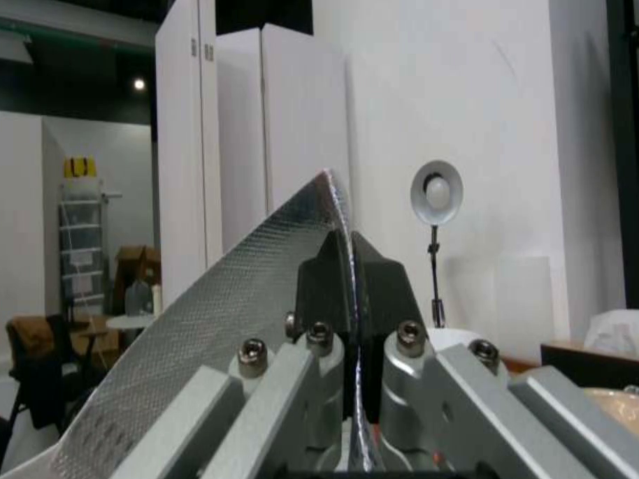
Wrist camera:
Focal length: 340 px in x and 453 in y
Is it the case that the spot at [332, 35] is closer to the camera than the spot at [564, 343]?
no

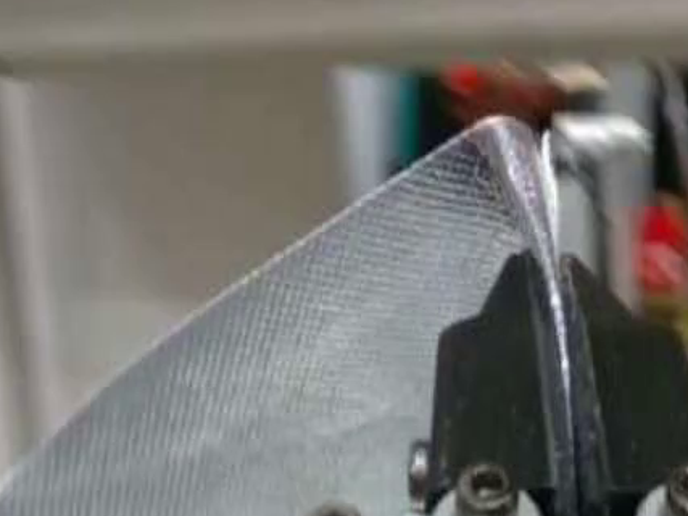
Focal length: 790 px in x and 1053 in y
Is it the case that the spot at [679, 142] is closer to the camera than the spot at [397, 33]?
no

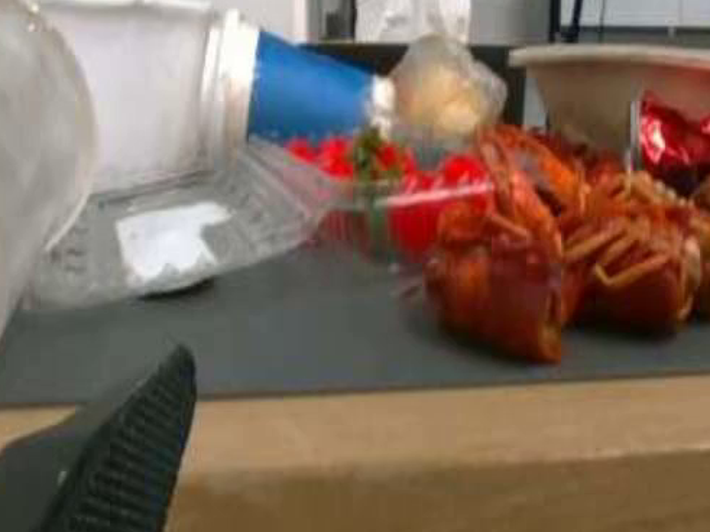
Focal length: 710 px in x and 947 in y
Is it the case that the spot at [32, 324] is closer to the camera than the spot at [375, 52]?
yes

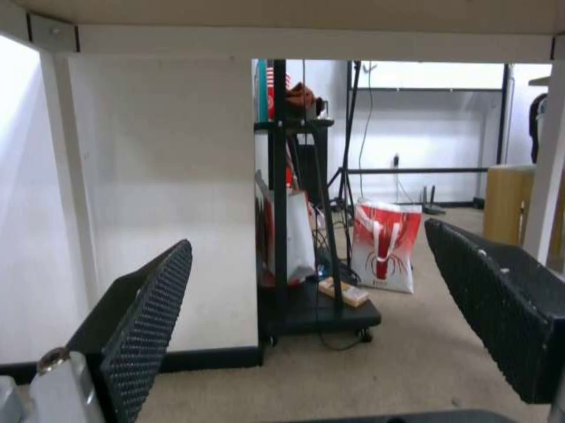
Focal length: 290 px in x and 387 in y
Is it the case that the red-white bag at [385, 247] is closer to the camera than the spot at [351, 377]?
no

